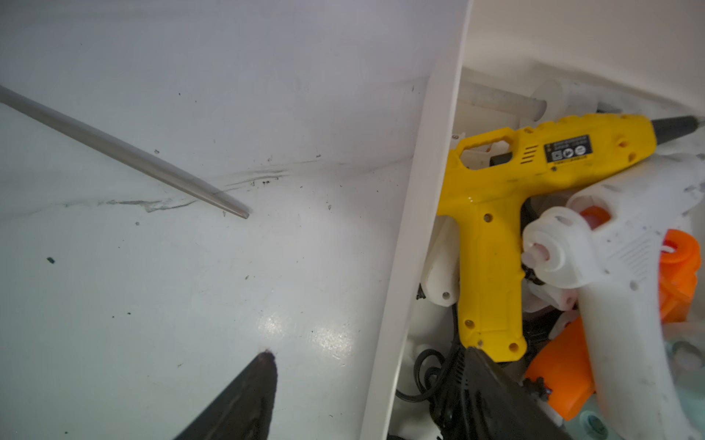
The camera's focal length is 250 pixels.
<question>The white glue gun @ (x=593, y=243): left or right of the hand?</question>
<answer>Right.</answer>
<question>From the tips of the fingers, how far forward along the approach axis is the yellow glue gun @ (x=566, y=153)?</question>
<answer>Approximately 0.057 meters.</answer>
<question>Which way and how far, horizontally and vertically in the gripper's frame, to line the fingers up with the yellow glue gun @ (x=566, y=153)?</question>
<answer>Right by 0.097 meters / up by 0.062 meters.</answer>
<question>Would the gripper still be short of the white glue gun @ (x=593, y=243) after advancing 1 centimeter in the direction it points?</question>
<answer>Yes.</answer>
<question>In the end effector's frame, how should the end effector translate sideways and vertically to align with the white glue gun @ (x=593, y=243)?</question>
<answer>Right by 0.094 meters / up by 0.034 meters.</answer>
